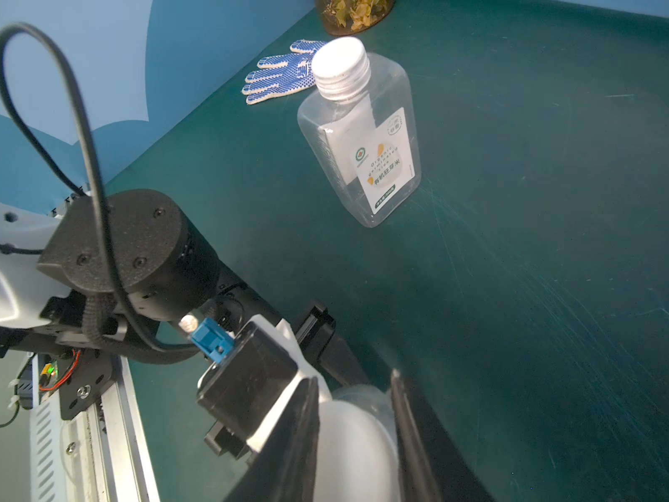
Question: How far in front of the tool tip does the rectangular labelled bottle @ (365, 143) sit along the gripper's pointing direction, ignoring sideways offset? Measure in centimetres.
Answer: 18.2

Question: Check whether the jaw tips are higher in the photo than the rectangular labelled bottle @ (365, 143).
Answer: no

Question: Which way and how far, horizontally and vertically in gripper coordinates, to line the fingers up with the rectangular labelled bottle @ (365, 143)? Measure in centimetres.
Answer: 1.1 to the right, 4.7 up

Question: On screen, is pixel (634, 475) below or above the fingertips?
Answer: below

